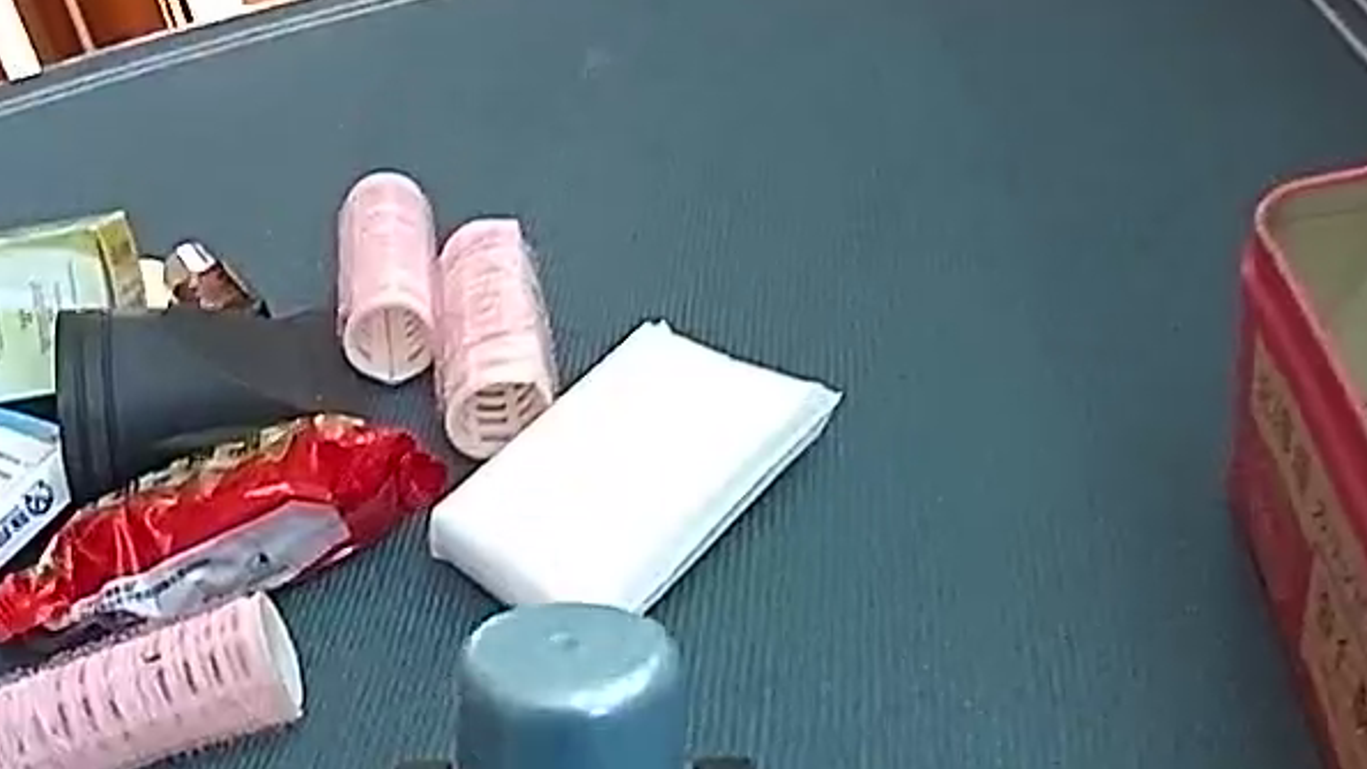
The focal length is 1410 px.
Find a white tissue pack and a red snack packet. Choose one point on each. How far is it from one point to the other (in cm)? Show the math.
White tissue pack: at (640, 463), depth ≈ 29.1 cm
Red snack packet: at (215, 544), depth ≈ 30.2 cm
Offset across the image ≈ 9.4 cm
Depth offset = 30.2 − 29.1 = 1.1 cm
Distance = √(offset across the image² + depth offset²) = √(9.4² + 1.1²) = 9.5 cm
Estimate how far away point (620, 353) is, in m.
0.319
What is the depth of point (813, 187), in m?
0.387
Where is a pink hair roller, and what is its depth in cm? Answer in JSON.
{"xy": [134, 705], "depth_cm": 26.9}
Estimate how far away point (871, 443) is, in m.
0.300
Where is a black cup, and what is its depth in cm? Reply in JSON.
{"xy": [180, 371], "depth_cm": 33.3}
